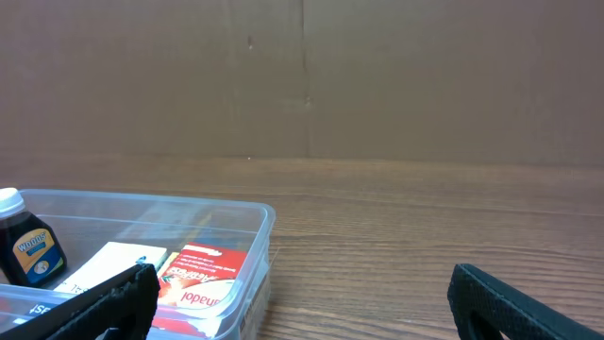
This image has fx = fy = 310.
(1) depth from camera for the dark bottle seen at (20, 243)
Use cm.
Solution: Approx. 31.9 cm.
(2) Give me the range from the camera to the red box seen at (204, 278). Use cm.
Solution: Approx. 26.0 cm.
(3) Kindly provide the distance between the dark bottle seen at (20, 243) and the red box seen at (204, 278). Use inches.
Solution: Approx. 8.7 in.
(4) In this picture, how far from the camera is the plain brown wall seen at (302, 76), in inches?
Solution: Approx. 22.5 in.
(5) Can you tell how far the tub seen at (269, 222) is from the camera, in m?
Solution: Approx. 0.282 m.
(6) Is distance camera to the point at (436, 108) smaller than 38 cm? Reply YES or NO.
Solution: NO.
